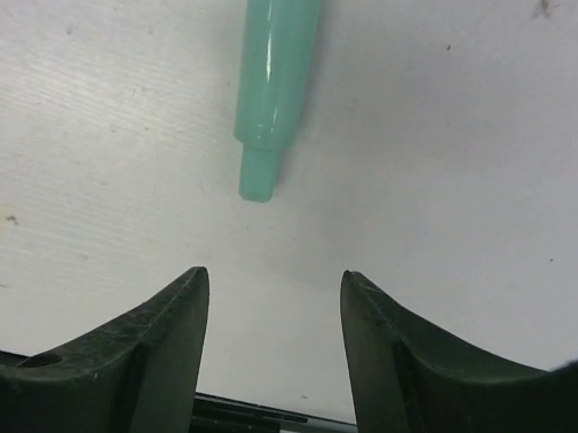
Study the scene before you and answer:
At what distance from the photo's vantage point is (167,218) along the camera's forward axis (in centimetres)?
26.7

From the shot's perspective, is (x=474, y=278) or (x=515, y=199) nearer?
(x=515, y=199)

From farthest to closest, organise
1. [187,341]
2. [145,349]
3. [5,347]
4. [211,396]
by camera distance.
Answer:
[211,396], [5,347], [187,341], [145,349]

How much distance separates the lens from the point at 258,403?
0.348 m

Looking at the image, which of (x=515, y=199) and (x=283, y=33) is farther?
(x=515, y=199)

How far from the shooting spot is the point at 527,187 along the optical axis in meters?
0.279

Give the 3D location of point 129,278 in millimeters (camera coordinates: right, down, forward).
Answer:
(-101, 40, 284)

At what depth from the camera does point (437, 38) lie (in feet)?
0.765

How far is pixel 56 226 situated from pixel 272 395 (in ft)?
0.654

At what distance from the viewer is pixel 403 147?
0.259 m

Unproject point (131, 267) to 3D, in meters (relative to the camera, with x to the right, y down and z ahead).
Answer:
(-0.099, 0.032, 0.281)

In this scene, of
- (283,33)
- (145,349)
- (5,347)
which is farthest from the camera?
(5,347)

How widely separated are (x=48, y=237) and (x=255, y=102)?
155 millimetres

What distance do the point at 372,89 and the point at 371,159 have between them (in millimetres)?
40

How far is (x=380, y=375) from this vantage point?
88 mm

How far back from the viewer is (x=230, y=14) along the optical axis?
8.63 inches

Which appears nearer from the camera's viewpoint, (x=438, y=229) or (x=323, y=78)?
(x=323, y=78)

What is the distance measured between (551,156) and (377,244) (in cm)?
11.6

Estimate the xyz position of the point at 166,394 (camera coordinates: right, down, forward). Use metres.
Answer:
(-0.025, 0.037, 0.092)

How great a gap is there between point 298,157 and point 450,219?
107mm

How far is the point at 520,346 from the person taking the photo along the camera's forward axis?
343mm

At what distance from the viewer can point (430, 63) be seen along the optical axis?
23.9 cm
